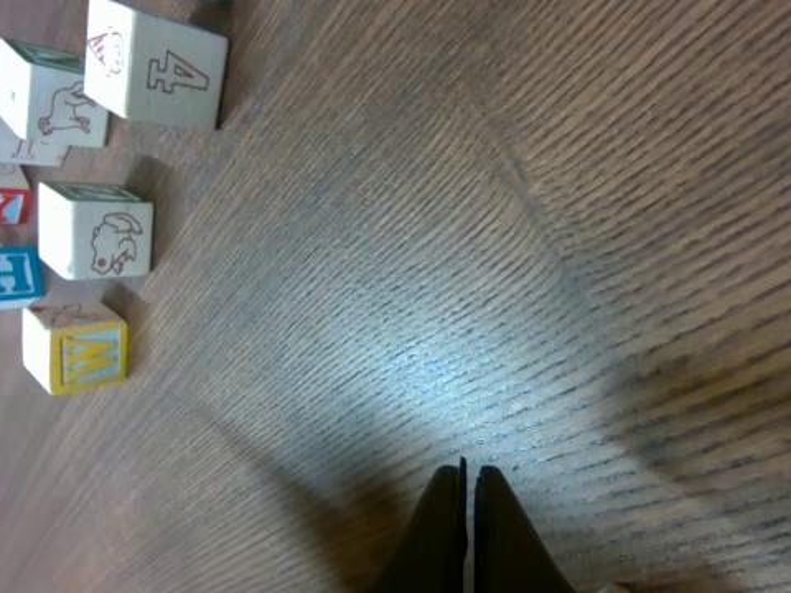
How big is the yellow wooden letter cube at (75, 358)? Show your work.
True span: about 3.8 cm
Opposite edges: (75, 305), (75, 391)
Apparent span = 391 - 305 = 86 px
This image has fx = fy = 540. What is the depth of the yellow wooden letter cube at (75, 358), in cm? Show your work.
Depth = focal length * true span / apparent span = 540 * 3.8 / 86 = 23.9 cm
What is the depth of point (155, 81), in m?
0.160
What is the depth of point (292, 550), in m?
0.180
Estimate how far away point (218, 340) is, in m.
0.193
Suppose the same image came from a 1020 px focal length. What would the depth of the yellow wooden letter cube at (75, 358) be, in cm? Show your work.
Depth = focal length * true span / apparent span = 1020 * 3.8 / 86 = 45.1 cm
